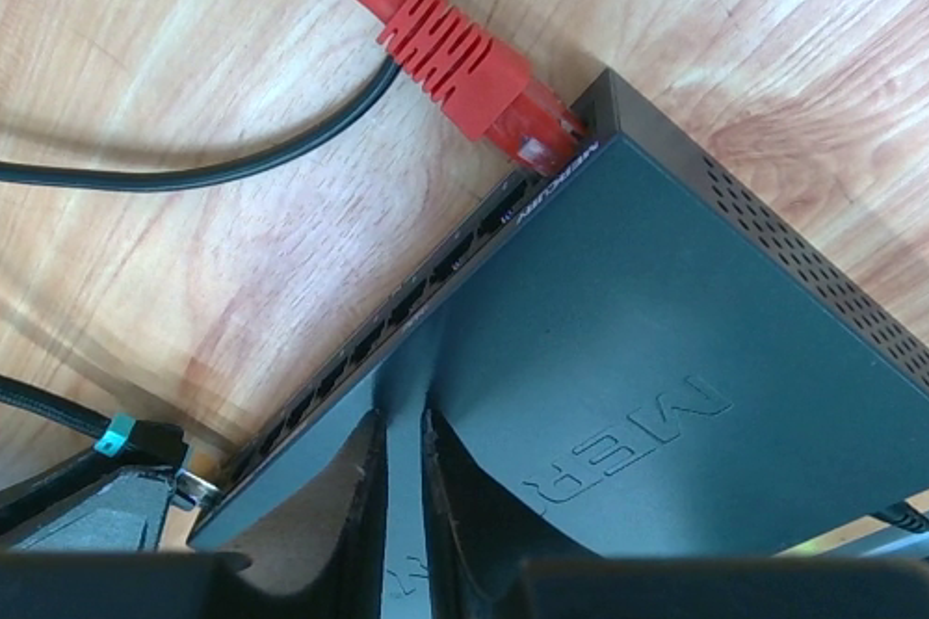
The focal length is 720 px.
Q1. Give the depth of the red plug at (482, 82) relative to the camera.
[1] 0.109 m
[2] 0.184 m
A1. [1] 0.109 m

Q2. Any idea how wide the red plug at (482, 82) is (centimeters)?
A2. 1.4 cm

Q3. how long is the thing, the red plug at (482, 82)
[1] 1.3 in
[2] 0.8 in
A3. [1] 1.3 in

